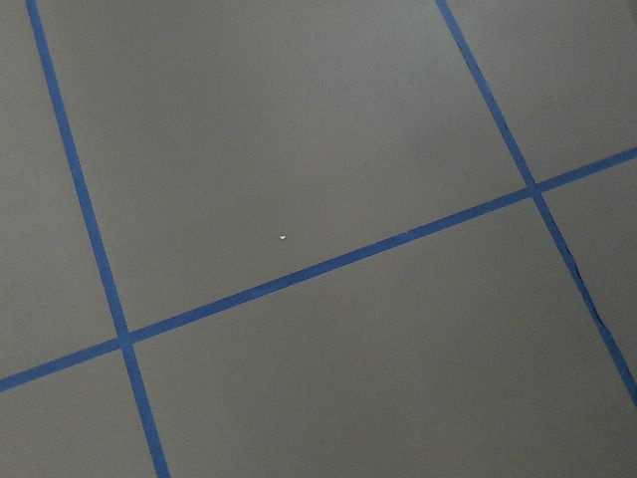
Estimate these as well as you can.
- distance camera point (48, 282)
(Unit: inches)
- 16.1 in.
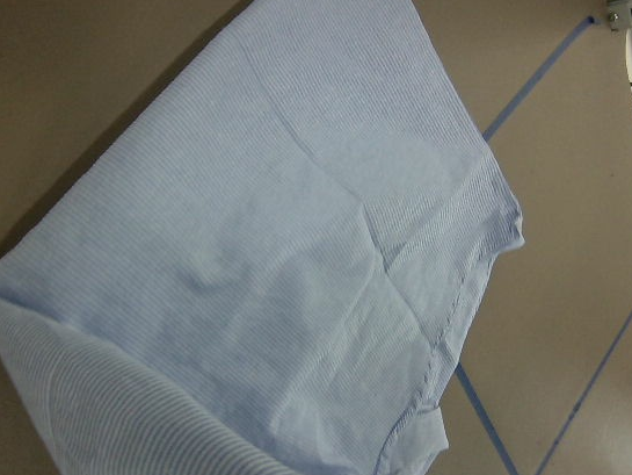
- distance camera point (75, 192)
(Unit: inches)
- 10.2 in.
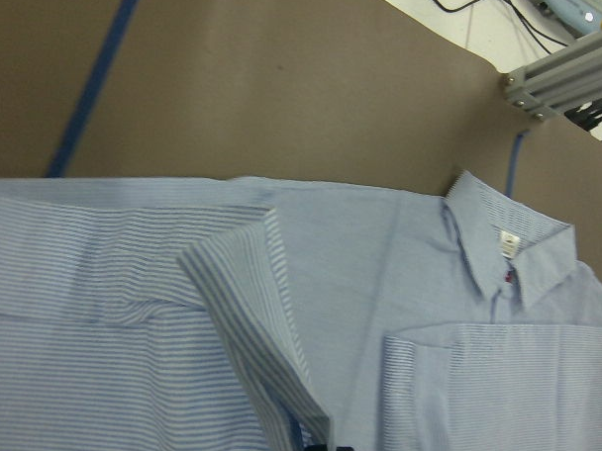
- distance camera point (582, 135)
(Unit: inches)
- 22.0 in.
